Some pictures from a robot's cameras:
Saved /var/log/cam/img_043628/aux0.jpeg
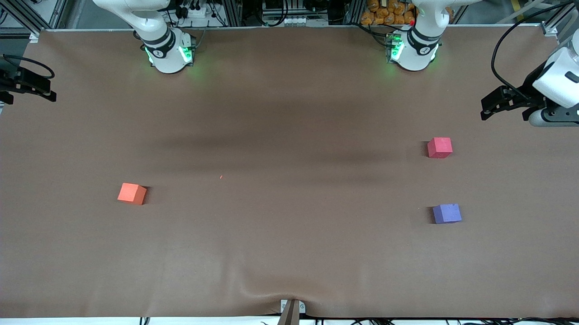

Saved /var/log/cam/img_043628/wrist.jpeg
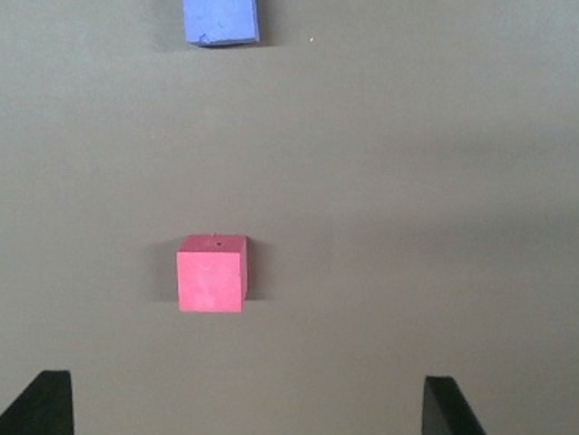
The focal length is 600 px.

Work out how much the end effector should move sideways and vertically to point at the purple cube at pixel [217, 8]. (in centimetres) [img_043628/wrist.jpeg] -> 5.0 left, 18.3 up
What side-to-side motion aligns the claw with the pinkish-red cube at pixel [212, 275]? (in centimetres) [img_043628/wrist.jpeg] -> 5.9 left
